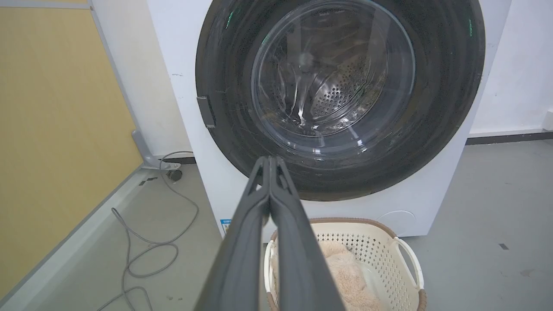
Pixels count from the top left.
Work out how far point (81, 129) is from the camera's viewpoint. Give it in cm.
74.6cm

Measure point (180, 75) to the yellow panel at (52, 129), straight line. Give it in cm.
59.7cm

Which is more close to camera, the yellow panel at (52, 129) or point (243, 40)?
Point (243, 40)

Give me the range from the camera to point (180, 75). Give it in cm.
39.9cm

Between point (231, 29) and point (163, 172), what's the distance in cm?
98.1cm

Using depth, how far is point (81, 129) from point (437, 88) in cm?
106.1cm

